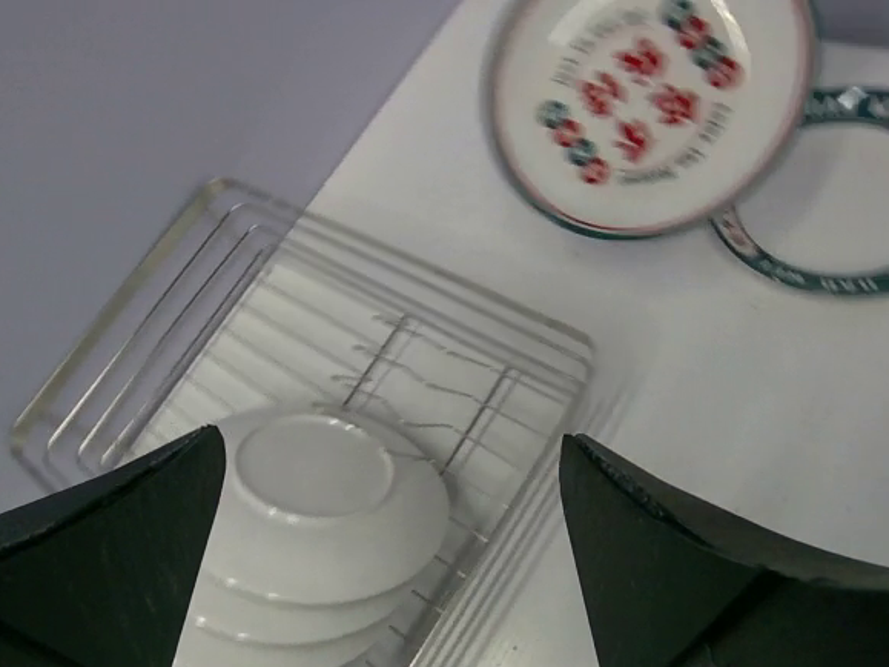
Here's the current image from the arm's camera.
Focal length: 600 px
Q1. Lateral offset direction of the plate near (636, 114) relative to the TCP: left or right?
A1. Right

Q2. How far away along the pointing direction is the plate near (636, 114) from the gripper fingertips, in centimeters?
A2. 30.3 centimeters

